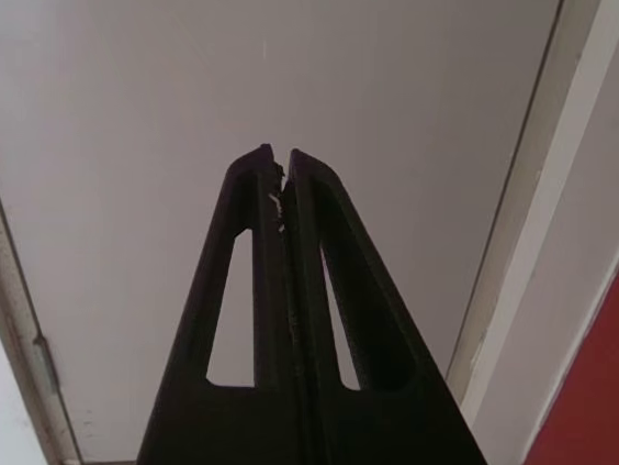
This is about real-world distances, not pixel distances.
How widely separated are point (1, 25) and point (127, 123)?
0.133 m

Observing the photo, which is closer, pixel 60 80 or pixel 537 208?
pixel 60 80

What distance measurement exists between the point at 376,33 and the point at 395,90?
5.9cm

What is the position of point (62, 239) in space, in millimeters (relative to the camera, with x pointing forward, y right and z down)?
(693, -250, 6)

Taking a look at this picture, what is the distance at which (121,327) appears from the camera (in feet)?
2.603

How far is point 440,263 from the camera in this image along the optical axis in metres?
0.786

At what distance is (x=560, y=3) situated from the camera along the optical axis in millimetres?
597

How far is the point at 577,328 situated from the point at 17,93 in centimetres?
63.2

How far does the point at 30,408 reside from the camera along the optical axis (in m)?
0.839

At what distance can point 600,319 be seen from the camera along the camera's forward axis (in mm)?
796

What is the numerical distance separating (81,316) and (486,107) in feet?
1.554

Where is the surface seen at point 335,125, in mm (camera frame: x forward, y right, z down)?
(644, 21, -97)

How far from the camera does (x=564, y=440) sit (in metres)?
0.894

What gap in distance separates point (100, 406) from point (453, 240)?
486 millimetres

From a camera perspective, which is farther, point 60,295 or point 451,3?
point 60,295

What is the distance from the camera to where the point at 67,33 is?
0.544 meters

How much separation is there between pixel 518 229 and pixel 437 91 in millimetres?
201

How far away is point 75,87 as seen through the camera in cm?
57.8

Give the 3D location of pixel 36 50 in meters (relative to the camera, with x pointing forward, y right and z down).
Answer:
(0.549, -0.221, -0.148)

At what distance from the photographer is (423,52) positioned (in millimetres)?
606

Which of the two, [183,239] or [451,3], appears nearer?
[451,3]
